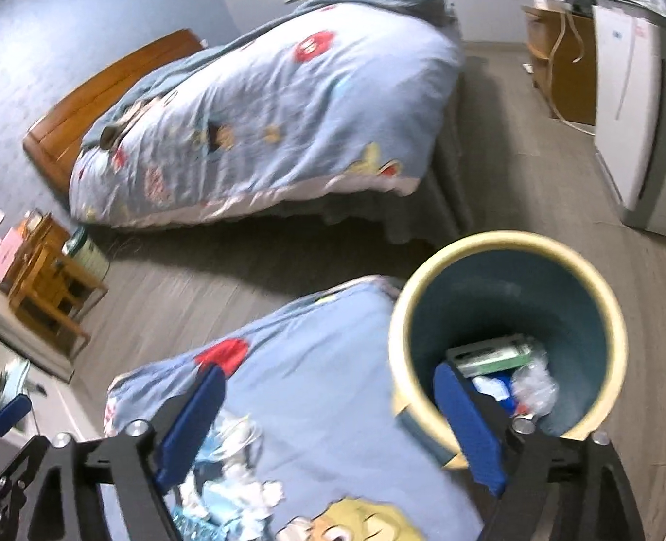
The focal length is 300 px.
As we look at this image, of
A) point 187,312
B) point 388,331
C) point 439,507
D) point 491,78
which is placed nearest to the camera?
point 439,507

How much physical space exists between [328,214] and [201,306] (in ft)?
1.642

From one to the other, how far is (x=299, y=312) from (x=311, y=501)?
22.8cm

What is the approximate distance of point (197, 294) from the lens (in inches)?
33.95

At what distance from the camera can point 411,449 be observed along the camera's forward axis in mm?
233

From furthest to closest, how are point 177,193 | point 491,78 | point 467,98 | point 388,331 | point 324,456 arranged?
point 491,78 → point 467,98 → point 177,193 → point 388,331 → point 324,456

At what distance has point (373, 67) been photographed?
0.304 meters

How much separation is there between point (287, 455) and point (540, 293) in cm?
36.8

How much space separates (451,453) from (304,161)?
0.410m

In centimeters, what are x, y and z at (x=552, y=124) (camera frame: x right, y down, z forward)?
(89.2, -61.7, 86.9)

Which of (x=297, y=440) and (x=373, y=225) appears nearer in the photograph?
(x=297, y=440)

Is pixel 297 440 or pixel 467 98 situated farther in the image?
pixel 467 98

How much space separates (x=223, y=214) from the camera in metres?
0.667

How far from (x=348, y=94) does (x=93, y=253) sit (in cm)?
157.2

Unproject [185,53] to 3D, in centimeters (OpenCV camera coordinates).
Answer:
(-128.5, -195.7, 189.4)

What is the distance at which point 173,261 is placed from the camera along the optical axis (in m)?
1.044

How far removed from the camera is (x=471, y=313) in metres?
0.397

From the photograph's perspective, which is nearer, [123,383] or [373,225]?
[123,383]

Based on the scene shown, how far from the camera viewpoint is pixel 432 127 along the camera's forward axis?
31.0cm

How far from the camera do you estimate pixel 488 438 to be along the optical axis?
0.062 metres

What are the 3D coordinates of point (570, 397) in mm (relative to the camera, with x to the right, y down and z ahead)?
(301, 153, 261)

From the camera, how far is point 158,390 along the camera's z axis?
0.367 metres

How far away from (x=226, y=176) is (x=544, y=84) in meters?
1.340
